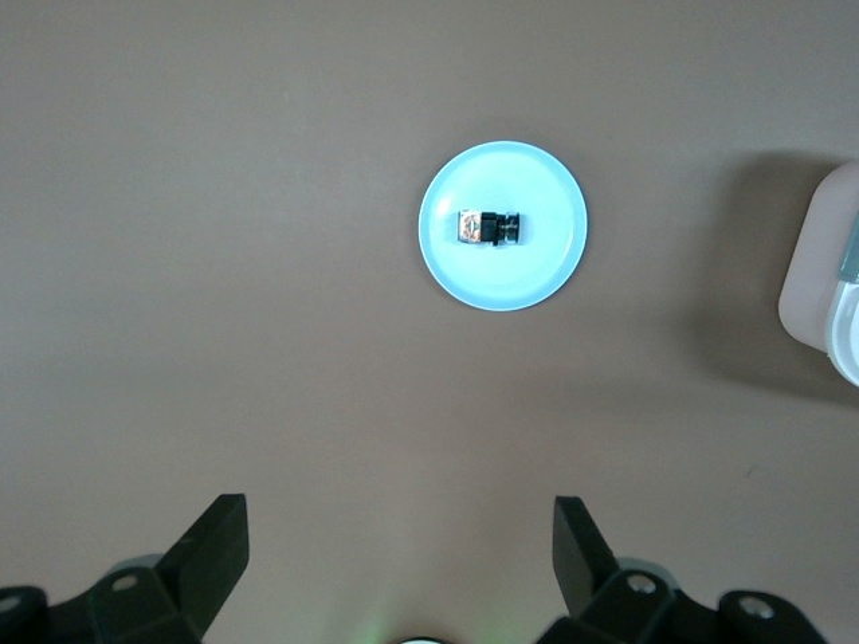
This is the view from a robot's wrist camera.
**Question:** What would you say the width of the plate is?
Options: 186 millimeters | 386 millimeters
**Answer:** 186 millimeters

**Question:** What depth would a depth sensor at the camera report for the plate?
Options: 424 millimeters | 600 millimeters | 300 millimeters | 848 millimeters
**Answer:** 600 millimeters

